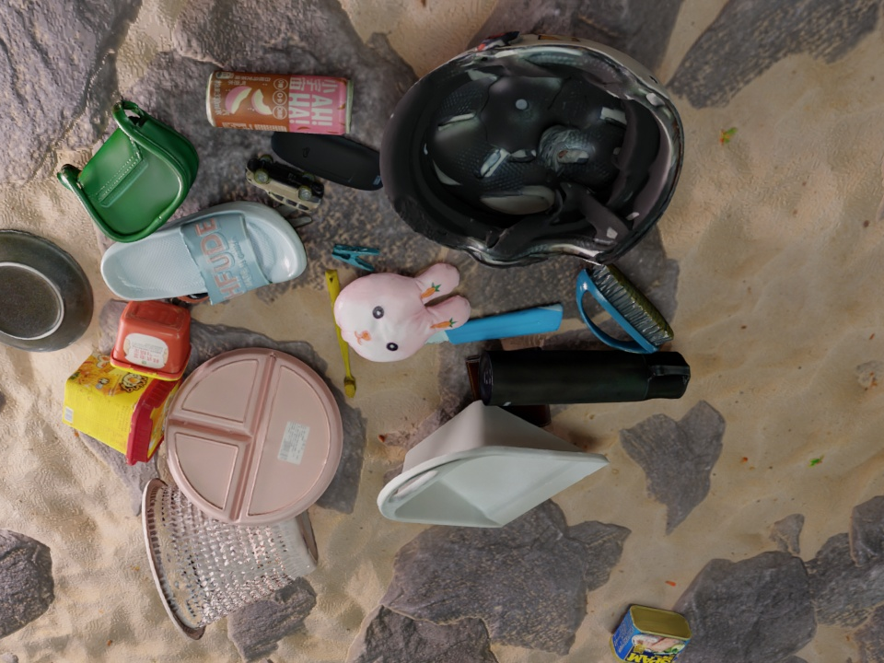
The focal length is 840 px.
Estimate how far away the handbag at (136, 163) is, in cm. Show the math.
Opposite edges: (181, 134), (99, 229)
Real span across the line of sight ≈ 13.7 cm
Apparent span = √((181 - 99)² + (229 - 134)²) = 125 px
Distance from the camera = focal length × real span / apparent span = 840 × 13.7 / 125 = 92.1 cm
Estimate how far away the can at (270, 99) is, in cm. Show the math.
Opposite edges: (206, 97), (351, 107)
Real span across the line of sight ≈ 15.0 cm
Apparent span = √((351 - 206)² + (107 - 97)²) = 145 px
Distance from the camera = focal length × real span / apparent span = 840 × 15.0 / 145 = 86.9 cm
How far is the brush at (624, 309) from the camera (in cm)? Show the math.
Opposite edges: (578, 274), (656, 351)
Real span across the line of sight ≈ 13.0 cm
Apparent span = √((656 - 578)² + (351 - 274)²) = 110 px
Distance from the camera = focal length × real span / apparent span = 840 × 13.0 / 110 = 99.3 cm
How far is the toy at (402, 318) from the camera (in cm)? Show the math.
Opposite edges: (334, 322), (460, 279)
Real span across the line of sight ≈ 15.9 cm
Apparent span = √((460 - 334)² + (322 - 279)²) = 133 px
Distance from the camera = focal length × real span / apparent span = 840 × 15.9 / 133 = 100.4 cm
